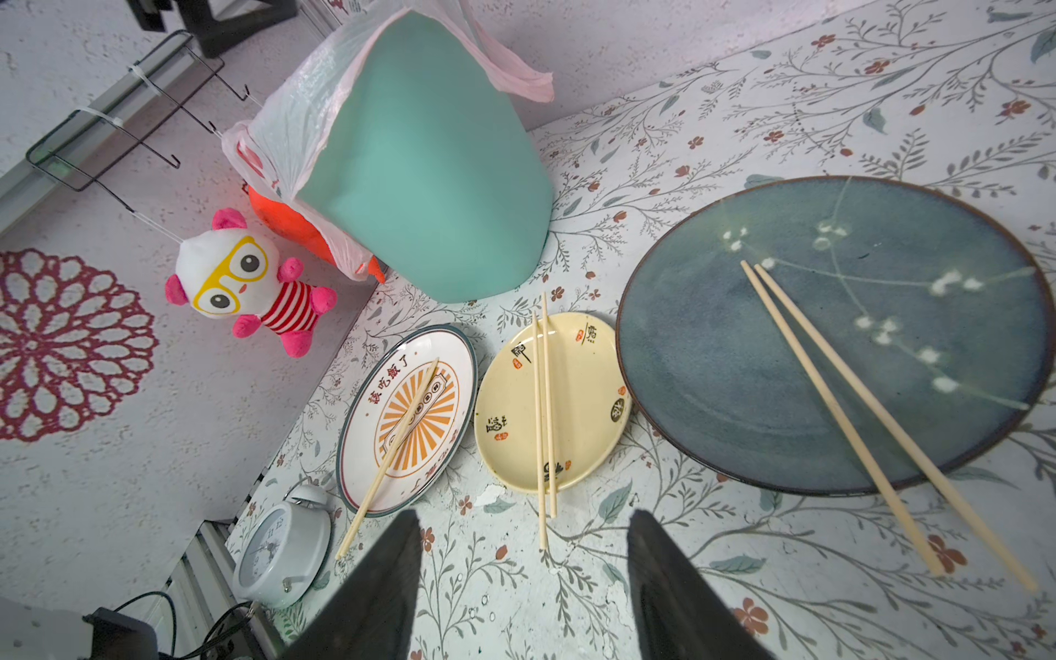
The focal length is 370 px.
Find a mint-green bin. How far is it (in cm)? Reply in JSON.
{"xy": [430, 182], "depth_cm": 32.3}
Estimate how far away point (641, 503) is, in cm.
25.0
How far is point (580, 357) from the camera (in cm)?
33.4
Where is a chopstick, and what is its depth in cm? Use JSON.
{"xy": [925, 551], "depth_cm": 15.3}
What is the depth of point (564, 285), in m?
0.398
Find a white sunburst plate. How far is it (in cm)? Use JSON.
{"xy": [394, 381], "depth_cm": 46.4}
